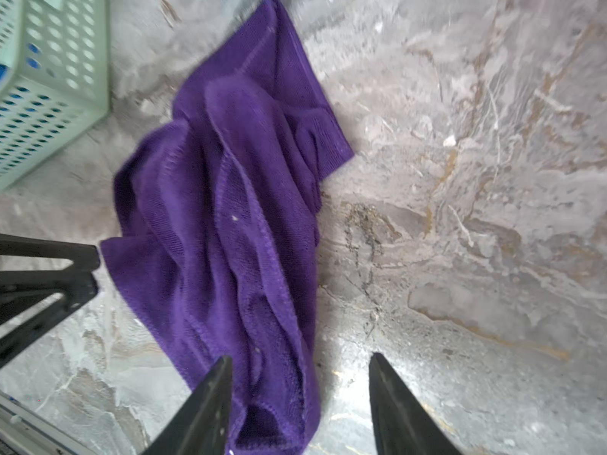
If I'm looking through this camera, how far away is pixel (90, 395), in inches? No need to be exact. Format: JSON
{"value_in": 10}
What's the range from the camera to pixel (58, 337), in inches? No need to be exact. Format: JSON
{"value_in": 12}
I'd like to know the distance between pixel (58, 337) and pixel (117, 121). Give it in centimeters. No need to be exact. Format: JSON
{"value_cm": 25}
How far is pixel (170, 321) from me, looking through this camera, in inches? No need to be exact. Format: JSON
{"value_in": 8}
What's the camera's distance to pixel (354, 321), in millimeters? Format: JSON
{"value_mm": 156}
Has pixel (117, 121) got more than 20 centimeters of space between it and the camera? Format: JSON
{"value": true}
